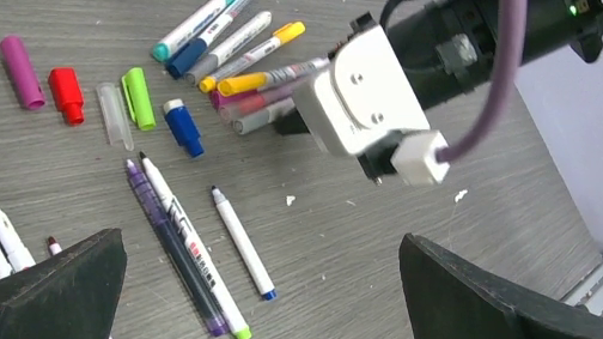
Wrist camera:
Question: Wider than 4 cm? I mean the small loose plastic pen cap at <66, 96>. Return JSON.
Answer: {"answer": false}

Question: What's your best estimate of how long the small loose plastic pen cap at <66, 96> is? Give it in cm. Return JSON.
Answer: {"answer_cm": 3.6}

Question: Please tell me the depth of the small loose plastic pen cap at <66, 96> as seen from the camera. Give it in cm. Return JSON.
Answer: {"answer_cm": 27.2}

